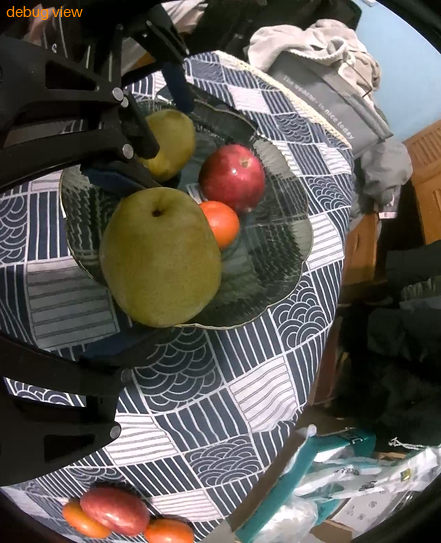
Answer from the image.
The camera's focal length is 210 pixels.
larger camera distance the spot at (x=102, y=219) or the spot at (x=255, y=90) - the spot at (x=255, y=90)
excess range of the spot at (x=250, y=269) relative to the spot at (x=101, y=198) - 4 cm
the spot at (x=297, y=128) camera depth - 32 cm
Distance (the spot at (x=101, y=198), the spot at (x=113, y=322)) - 12 cm
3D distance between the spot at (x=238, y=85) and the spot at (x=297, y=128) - 14 cm
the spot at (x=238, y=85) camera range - 30 cm
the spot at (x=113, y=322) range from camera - 14 cm
